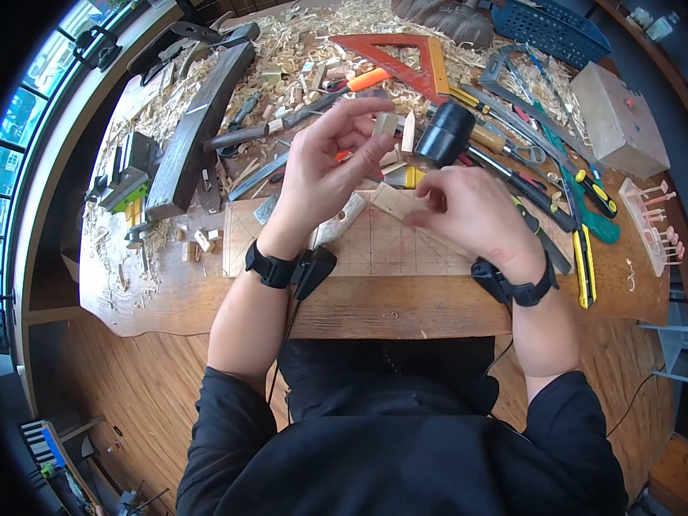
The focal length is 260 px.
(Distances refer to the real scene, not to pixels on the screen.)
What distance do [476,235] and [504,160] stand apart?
0.671 feet

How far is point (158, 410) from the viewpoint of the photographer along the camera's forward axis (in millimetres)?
1300

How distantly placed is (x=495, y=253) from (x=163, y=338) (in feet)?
5.820

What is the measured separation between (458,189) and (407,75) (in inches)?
9.48

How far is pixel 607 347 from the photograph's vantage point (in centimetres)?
91.9

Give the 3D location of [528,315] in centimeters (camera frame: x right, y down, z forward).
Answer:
(21.1, 6.4, 24.4)

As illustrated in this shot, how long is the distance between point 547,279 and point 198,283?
488 mm

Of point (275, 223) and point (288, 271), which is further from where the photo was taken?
point (288, 271)

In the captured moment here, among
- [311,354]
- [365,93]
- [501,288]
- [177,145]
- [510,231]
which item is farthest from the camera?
[311,354]

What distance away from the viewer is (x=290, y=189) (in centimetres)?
22.9

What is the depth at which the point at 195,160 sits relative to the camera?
297 mm

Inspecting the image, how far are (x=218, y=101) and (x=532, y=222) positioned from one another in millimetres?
496

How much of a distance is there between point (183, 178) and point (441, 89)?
375 millimetres

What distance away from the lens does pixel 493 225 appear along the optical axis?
0.719 ft

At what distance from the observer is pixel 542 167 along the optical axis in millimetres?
321

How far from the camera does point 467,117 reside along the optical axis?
0.277 m

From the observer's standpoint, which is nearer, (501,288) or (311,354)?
(501,288)

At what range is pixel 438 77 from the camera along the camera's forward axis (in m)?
0.317

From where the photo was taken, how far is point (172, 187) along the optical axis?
265 mm

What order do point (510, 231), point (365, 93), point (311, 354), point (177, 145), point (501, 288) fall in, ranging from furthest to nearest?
point (311, 354), point (365, 93), point (177, 145), point (501, 288), point (510, 231)

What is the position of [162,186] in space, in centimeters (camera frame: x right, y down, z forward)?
(-23.7, -9.5, 27.1)

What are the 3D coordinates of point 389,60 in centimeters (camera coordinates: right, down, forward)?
(6.2, -32.6, 33.7)
